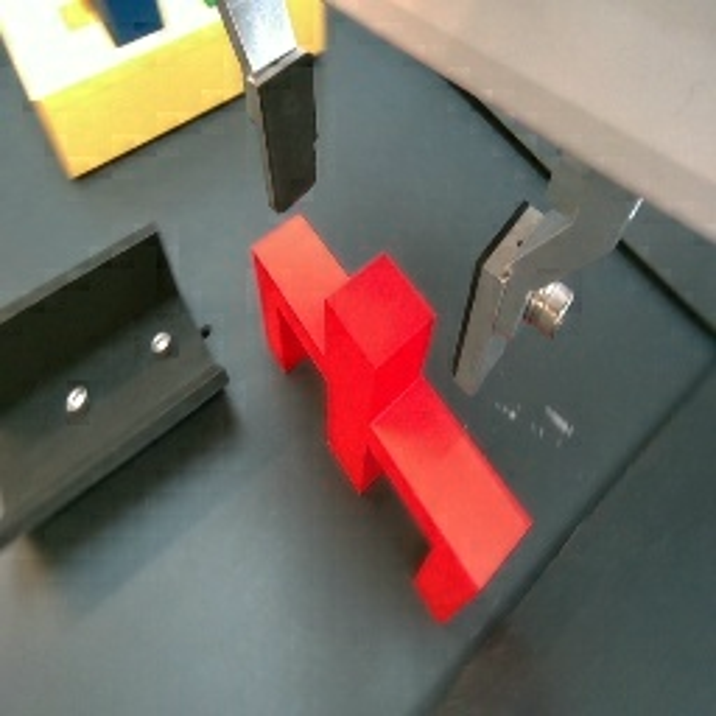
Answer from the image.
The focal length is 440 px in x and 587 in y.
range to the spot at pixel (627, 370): 277 millimeters
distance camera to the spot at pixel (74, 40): 309 millimeters
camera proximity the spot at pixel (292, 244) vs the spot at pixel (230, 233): The spot at pixel (292, 244)
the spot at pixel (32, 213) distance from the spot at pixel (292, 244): 224 millimeters
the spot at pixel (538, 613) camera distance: 200 millimeters
